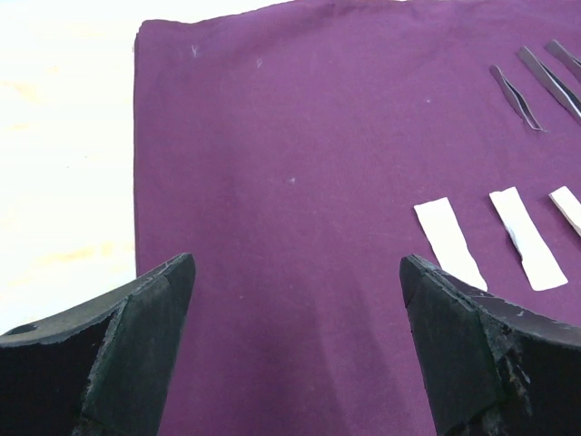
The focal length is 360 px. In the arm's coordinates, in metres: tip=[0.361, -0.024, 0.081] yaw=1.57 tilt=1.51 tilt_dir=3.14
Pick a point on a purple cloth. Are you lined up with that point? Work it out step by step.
Purple cloth: pixel (297, 123)
Going straight down, the gripper lands at: (295, 319)
Error right in the image ≈ 0.001 m
Error up in the image ≈ 0.161 m
Image right, in the arm's axes = (cos(yaw), sin(yaw)) = (cos(1.57), sin(1.57)) = (0.001, 1.000)
Image up, in the arm's axes = (-sin(yaw), cos(yaw)) = (-1.000, 0.001)
Move = error right · image right + error up · image up = 0.001 · (0.001, 1.000) + 0.161 · (-1.000, 0.001) = (-0.161, 0.001) m
New position = tip + move = (0.361, -0.024) + (-0.161, 0.001) = (0.200, -0.023) m
Distance to move = √((-0.161)² + 0.001²) = 0.161 m
Lined up (within 0.02 m)? 0.161 ≥ 0.02, so no
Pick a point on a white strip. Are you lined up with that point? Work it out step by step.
White strip: pixel (437, 217)
Going straight down, the gripper lands at: (295, 319)
Error right in the image ≈ 0.097 m
Error up in the image ≈ 0.071 m
Image right, in the arm's axes = (cos(yaw), sin(yaw)) = (cos(1.57), sin(1.57)) = (0.001, 1.000)
Image up, in the arm's axes = (-sin(yaw), cos(yaw)) = (-1.000, 0.001)
Move = error right · image right + error up · image up = 0.097 · (0.001, 1.000) + 0.071 · (-1.000, 0.001) = (-0.071, 0.097) m
New position = tip + move = (0.361, -0.024) + (-0.071, 0.097) = (0.290, 0.073) m
Distance to move = √((-0.071)² + 0.097²) = 0.120 m
Lined up (within 0.02 m)? 0.120 ≥ 0.02, so no
